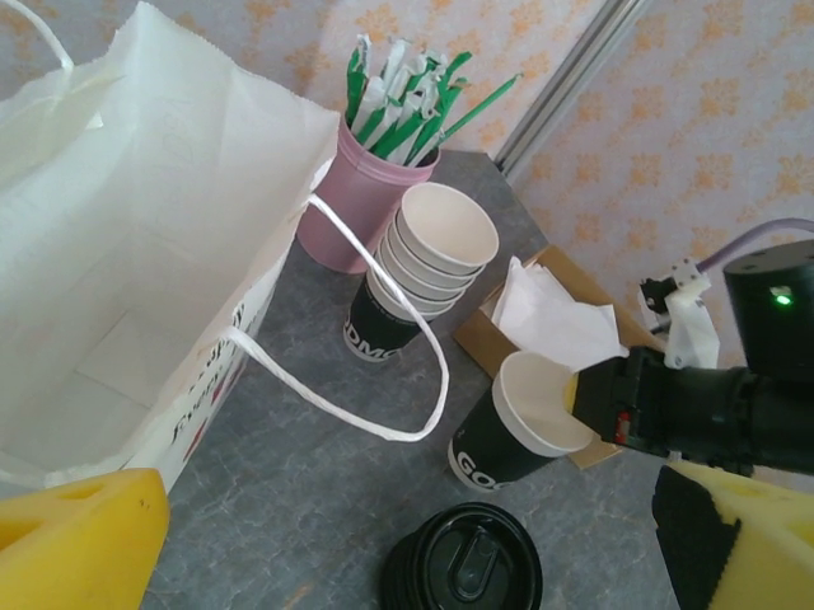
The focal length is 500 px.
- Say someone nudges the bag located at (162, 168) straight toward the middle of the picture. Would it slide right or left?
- right
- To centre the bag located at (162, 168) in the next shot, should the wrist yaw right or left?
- left
